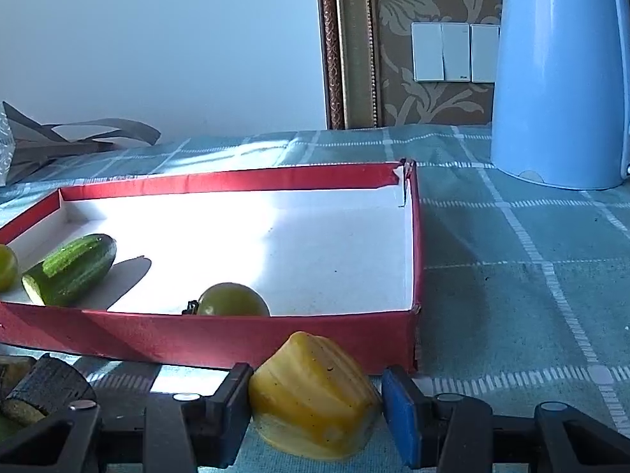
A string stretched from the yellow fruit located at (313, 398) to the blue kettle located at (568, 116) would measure 15.0 inches.
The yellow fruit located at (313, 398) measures 1.4 inches across.
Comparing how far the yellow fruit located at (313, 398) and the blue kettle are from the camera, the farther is the blue kettle.
